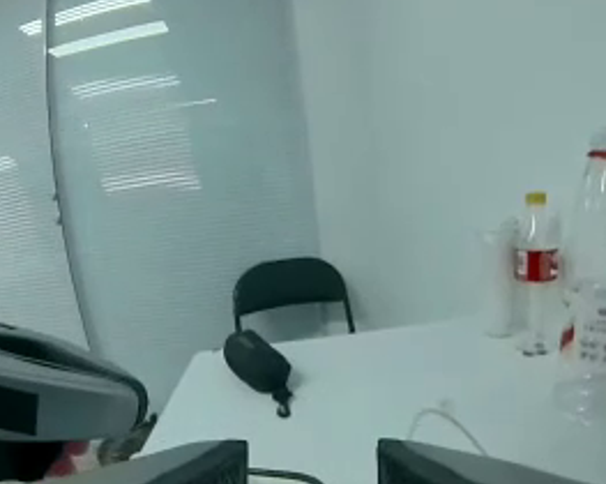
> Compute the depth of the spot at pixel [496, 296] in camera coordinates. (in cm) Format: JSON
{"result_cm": 53.3}
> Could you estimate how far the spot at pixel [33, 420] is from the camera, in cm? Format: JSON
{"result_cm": 11.7}
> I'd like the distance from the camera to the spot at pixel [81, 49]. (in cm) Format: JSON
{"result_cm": 129.4}
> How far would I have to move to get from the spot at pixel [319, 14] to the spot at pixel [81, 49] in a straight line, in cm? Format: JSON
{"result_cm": 102.7}
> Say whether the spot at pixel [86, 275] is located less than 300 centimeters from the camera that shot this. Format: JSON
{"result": true}
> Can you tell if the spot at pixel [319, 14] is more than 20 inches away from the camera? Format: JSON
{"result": true}
